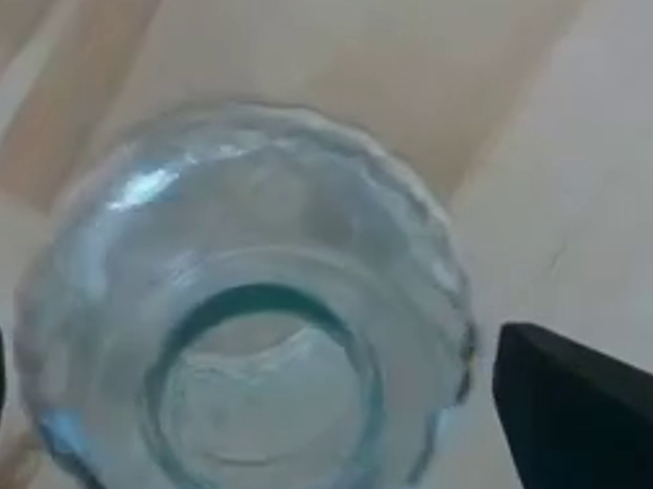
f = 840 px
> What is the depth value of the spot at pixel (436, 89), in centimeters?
17.9 centimetres
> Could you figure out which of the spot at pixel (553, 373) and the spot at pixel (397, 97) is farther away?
the spot at pixel (397, 97)
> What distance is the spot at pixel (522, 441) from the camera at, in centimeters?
10.6 centimetres
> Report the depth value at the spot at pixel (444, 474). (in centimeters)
19.8 centimetres
